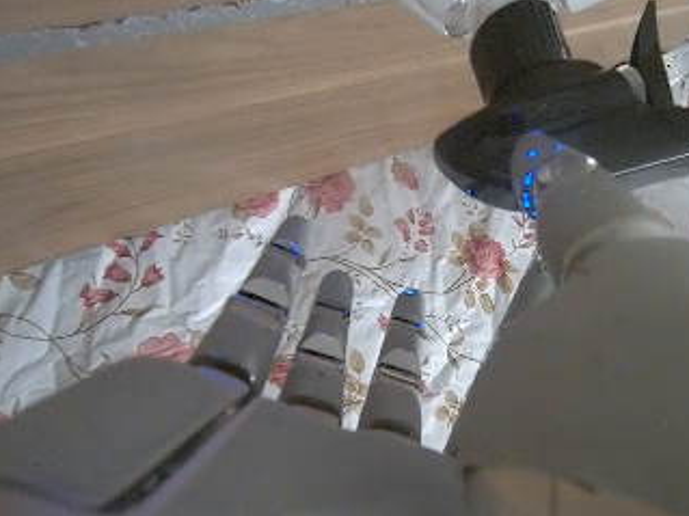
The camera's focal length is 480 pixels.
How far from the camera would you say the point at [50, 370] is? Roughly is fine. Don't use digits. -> fifty-two centimetres
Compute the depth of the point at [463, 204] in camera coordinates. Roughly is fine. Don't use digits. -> sixty-four centimetres
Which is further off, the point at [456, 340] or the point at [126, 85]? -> the point at [456, 340]
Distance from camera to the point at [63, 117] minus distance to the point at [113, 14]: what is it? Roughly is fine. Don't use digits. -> six centimetres
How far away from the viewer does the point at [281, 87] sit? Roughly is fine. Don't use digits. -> forty-five centimetres
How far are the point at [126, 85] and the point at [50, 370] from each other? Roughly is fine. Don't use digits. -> twenty-eight centimetres
